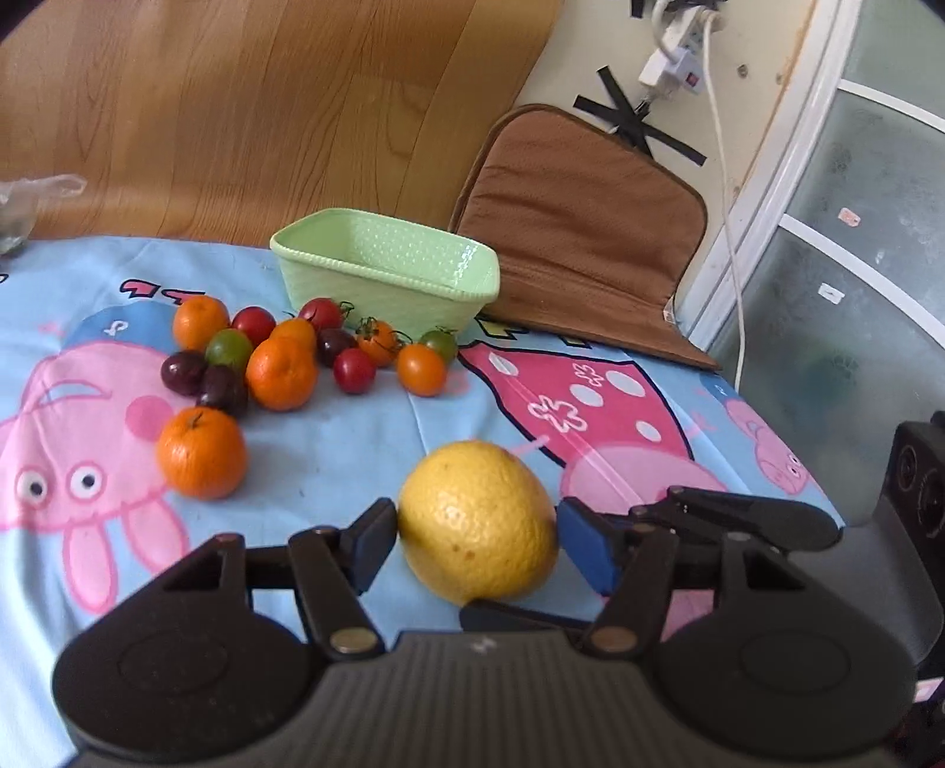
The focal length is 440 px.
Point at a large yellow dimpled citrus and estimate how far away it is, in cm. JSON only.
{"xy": [473, 513], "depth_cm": 13.3}
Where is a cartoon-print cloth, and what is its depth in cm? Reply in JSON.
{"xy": [612, 428], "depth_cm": 32.1}
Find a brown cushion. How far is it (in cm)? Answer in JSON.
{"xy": [595, 233], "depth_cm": 53.7}
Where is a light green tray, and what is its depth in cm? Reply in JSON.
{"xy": [405, 292], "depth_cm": 28.4}
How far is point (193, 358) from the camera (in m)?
0.20
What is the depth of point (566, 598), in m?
0.19
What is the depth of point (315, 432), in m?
0.22
